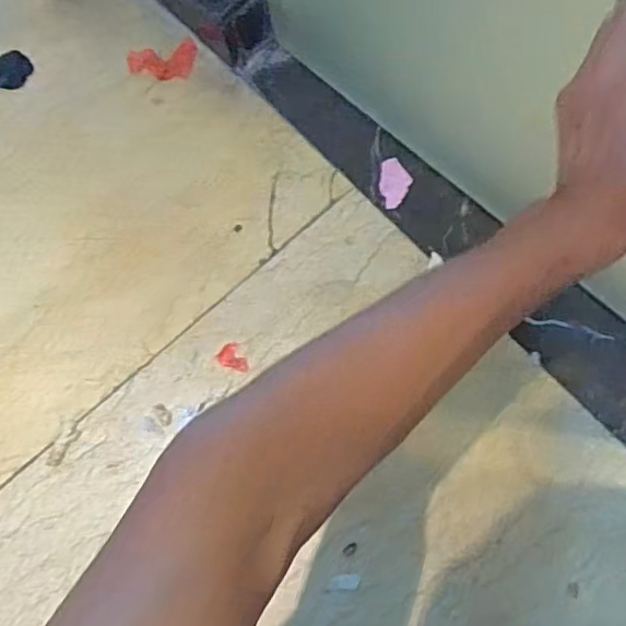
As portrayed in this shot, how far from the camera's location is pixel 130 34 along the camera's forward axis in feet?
2.46

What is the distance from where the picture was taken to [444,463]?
597mm

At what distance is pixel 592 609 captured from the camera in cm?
56.9

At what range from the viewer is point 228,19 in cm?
66.2

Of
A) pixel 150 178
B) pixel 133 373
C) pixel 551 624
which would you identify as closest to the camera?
pixel 551 624

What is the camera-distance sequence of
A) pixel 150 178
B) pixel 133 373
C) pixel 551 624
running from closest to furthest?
1. pixel 551 624
2. pixel 133 373
3. pixel 150 178

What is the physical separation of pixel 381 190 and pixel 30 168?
0.40 m

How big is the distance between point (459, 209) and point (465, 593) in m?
0.37

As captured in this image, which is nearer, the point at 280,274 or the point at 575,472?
the point at 575,472

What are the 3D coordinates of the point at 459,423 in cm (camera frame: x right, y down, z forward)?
(13.9, 10.4, 60.3)

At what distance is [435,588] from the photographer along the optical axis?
571 mm

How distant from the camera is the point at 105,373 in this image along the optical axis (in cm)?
62.8

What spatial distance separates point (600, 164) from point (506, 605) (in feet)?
1.41

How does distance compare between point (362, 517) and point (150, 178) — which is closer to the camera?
point (362, 517)

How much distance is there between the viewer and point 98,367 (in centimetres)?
63.0

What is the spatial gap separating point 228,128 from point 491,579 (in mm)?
542

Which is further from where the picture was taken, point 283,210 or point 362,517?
point 283,210

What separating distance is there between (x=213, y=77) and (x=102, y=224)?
219 millimetres

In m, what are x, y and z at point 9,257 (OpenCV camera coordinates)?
(-0.324, -0.060, 0.667)

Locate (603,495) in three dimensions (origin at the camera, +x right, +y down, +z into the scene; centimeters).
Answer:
(26.8, 16.8, 59.0)

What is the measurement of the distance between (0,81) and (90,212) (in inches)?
7.68

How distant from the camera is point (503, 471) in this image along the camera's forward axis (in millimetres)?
596

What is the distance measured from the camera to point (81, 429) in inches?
24.08
